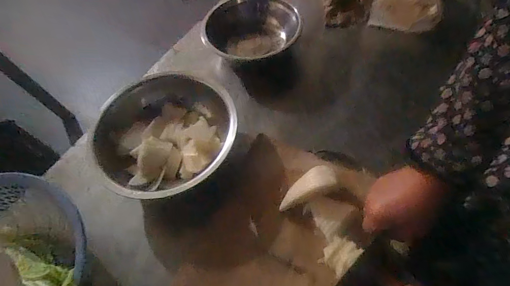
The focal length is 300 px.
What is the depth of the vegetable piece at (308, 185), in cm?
50.0
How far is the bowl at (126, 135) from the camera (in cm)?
57.8
